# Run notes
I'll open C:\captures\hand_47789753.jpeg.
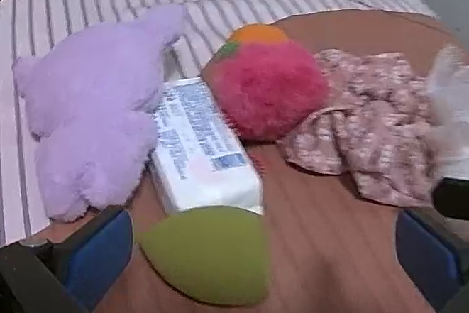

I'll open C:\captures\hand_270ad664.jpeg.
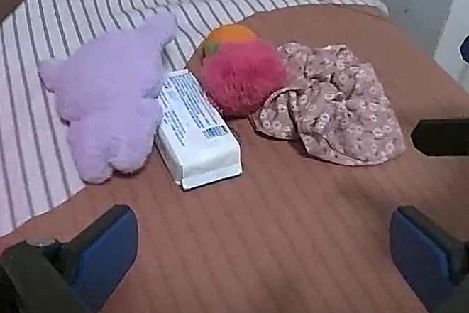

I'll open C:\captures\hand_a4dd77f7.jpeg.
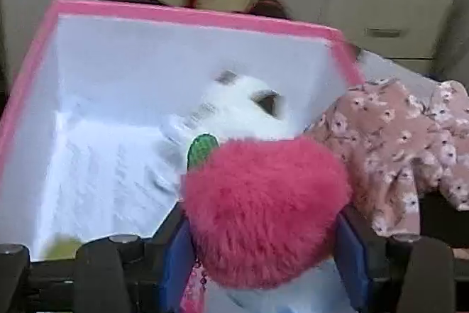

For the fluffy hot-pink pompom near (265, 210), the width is 42 mm.
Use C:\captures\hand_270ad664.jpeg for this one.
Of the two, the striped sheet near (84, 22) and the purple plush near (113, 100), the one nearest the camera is the purple plush.
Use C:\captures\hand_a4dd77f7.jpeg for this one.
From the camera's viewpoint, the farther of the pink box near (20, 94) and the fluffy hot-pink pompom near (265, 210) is the pink box.
